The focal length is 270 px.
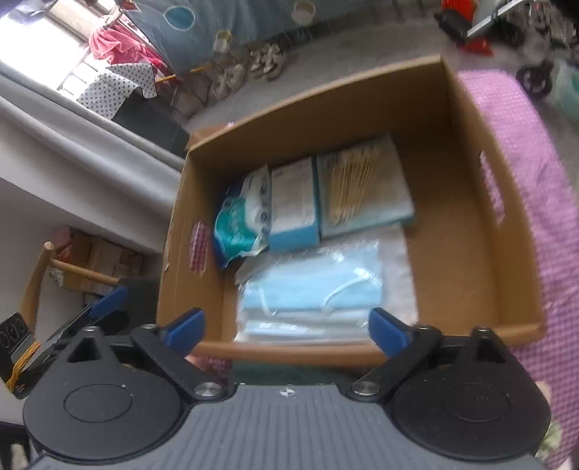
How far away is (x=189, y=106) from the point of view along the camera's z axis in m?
1.63

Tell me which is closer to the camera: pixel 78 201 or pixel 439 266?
pixel 439 266

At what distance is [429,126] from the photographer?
281 mm

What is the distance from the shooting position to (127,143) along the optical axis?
0.95 meters

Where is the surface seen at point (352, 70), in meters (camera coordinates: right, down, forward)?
(0.302, -0.828, 1.052)

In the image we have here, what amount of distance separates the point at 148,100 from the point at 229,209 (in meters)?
1.29

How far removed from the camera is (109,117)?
973 millimetres

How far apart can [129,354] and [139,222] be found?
1.22 meters

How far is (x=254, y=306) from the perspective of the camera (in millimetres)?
319

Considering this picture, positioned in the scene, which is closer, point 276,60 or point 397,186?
point 397,186

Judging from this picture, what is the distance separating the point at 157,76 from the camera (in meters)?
1.43

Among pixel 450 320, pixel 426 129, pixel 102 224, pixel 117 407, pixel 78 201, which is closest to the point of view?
pixel 117 407

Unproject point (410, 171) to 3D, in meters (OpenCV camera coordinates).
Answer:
(0.155, -0.095, 0.309)

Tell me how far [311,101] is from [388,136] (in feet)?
0.36

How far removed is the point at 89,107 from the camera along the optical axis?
88.7 centimetres

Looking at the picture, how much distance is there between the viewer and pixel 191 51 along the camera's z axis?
133.6 centimetres

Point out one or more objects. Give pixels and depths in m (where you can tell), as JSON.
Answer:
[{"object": "cotton-swab pack", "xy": [362, 188], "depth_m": 0.319}, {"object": "cardboard box", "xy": [470, 224], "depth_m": 0.253}, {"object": "wooden chair", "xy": [36, 271]}, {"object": "teal wipes pack", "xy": [239, 224], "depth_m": 0.356}, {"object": "pink checked cloth", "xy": [536, 181]}, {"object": "blue-and-white packet", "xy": [293, 203], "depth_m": 0.347}]

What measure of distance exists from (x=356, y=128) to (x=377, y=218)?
0.375ft
